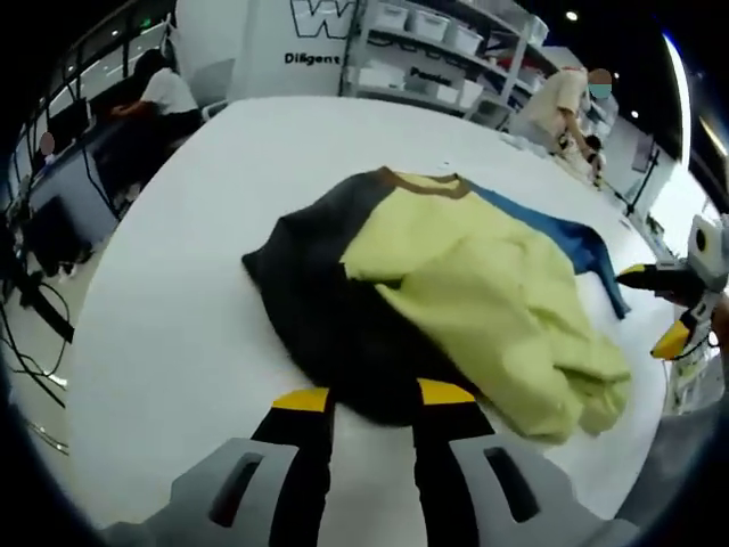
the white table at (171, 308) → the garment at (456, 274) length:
20.2 cm
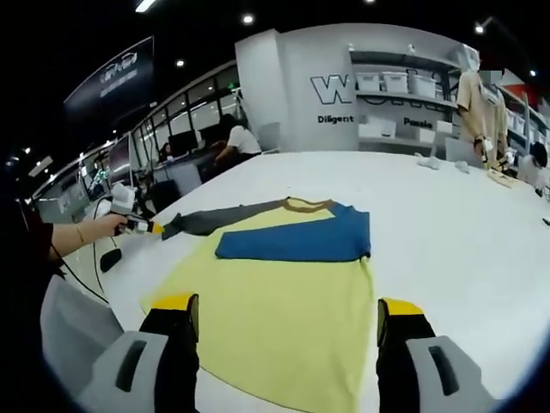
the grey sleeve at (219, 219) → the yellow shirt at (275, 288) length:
28.3 cm
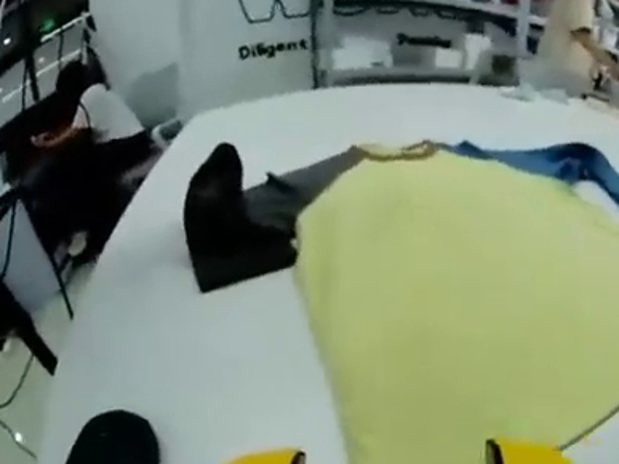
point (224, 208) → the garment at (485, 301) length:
22.5 cm
